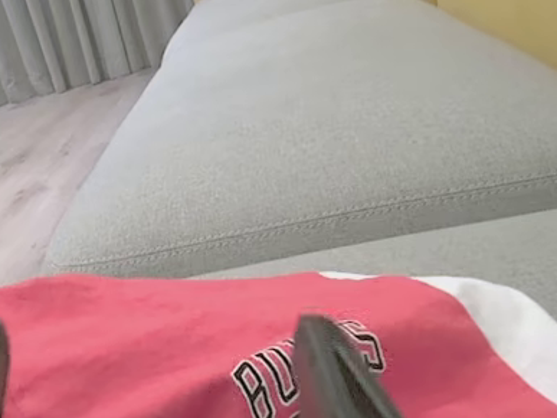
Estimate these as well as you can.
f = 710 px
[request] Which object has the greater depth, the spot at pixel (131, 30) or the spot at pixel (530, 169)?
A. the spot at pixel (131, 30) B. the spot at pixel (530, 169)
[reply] A.
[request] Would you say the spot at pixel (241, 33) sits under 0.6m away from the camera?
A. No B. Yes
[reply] A.
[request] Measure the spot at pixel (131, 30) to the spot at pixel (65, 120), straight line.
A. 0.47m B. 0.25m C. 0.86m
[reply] C.
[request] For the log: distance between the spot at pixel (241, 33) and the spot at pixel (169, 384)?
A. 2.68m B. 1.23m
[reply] B.
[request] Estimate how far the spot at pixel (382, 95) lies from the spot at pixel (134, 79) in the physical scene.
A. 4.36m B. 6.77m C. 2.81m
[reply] C.
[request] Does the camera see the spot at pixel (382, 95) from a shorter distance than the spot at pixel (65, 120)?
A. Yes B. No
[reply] A.
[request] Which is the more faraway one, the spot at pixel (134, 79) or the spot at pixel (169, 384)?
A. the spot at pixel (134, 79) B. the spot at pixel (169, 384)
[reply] A.
